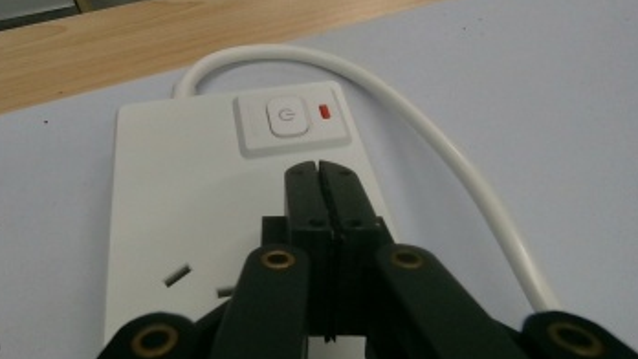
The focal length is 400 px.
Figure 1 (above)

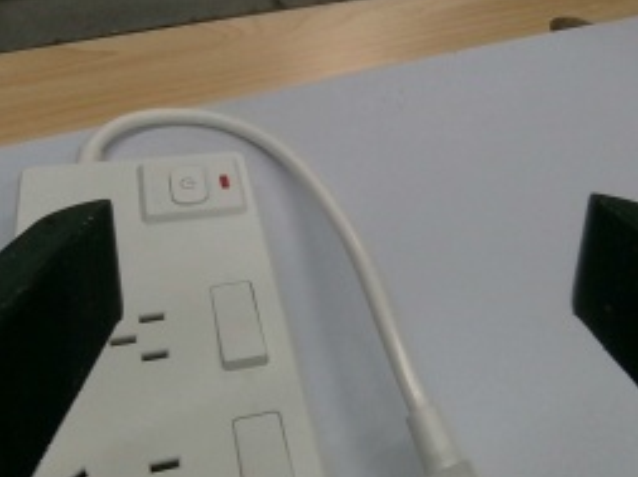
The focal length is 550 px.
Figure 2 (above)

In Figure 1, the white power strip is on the left.
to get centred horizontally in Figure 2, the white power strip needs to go right.
